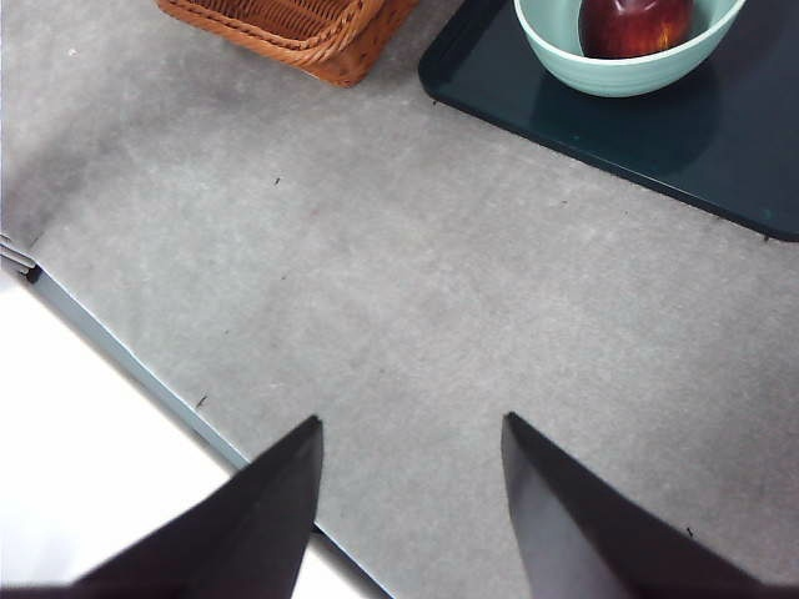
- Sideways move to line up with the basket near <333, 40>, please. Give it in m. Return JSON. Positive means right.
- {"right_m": -0.046}
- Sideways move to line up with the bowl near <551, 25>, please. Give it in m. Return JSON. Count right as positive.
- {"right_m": 0.085}
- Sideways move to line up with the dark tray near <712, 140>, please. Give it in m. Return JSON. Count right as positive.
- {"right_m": 0.166}
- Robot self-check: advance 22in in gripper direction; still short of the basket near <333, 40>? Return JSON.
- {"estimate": false}
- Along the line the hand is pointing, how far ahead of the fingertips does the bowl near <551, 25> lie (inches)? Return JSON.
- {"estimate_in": 10.7}
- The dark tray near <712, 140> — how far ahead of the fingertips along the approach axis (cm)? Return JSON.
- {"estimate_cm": 21.8}
